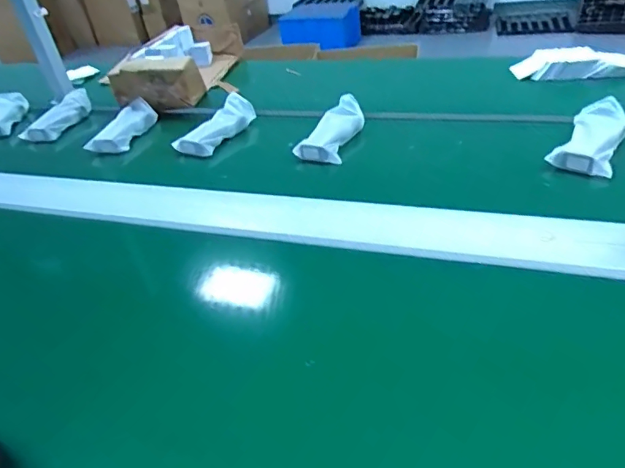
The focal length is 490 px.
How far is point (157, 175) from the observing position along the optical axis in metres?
1.192

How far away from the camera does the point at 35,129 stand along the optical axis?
1.206m

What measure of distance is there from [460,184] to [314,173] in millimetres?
300

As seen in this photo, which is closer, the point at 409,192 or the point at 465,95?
the point at 409,192

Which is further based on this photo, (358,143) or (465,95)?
(465,95)

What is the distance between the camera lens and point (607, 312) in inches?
29.34

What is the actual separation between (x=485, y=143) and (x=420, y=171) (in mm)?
135

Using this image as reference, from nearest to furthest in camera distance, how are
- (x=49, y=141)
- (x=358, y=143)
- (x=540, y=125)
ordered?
1. (x=540, y=125)
2. (x=358, y=143)
3. (x=49, y=141)

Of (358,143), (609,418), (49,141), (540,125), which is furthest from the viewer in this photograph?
(49,141)

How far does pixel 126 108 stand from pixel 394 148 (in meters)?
0.668

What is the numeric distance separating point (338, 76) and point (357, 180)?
62.6 centimetres

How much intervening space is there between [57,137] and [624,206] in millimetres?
1257

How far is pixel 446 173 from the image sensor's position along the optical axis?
3.252 feet

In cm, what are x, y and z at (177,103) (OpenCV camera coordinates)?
(-34.7, -33.7, 124.9)

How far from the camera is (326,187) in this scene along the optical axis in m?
1.005

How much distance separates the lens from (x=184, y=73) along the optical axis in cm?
120.4

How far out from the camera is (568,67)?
1078mm

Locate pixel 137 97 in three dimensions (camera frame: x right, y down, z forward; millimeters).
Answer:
(-433, -340, 1203)

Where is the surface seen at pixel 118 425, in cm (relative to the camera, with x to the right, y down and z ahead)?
(-58.9, 58.2, 147.6)

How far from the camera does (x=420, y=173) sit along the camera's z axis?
997 mm

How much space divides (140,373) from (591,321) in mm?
1275

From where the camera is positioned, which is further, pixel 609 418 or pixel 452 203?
pixel 452 203

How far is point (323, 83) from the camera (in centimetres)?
154.6
